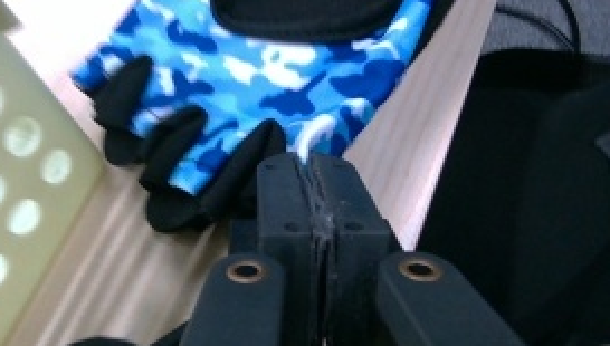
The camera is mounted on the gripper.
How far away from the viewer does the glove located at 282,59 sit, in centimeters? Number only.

12.9

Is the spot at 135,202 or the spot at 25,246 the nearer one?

spot at 25,246

